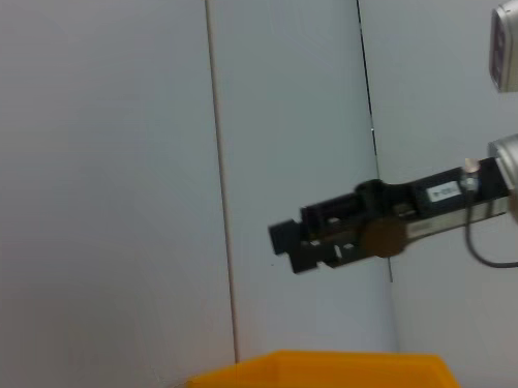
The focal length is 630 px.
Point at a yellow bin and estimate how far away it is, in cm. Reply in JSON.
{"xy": [281, 375], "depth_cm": 65.9}
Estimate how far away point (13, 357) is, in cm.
47.1
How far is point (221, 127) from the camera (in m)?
0.690
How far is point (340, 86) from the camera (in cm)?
95.1
